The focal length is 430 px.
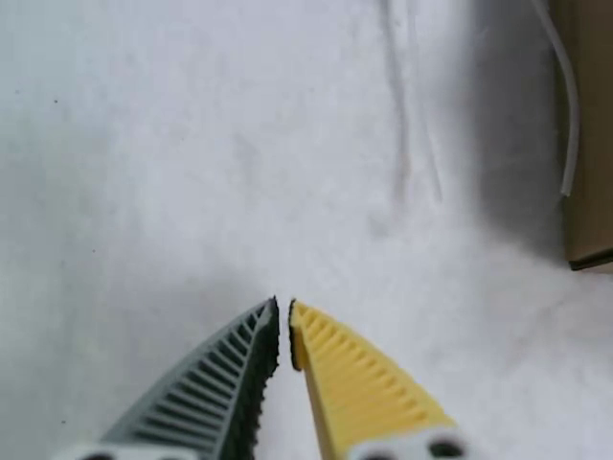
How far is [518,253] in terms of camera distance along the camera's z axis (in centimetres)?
15.8

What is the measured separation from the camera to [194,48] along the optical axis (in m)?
0.185

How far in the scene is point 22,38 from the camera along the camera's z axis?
0.192 metres

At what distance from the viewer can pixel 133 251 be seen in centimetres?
16.6

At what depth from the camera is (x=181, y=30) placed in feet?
0.616

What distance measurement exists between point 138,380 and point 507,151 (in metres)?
0.161

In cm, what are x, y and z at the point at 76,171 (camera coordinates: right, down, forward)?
(-9.3, -2.4, 17.5)

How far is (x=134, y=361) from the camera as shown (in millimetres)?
156

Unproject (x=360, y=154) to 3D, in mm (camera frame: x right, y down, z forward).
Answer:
(21, -30, 170)

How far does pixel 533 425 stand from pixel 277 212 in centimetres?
11.5

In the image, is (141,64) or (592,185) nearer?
(592,185)

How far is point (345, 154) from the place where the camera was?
171 mm

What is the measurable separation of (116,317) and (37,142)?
8.2cm

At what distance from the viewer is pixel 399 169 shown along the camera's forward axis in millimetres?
167

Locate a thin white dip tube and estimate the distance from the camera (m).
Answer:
(571, 105), 0.158 m

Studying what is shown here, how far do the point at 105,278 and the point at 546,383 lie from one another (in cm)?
16.1
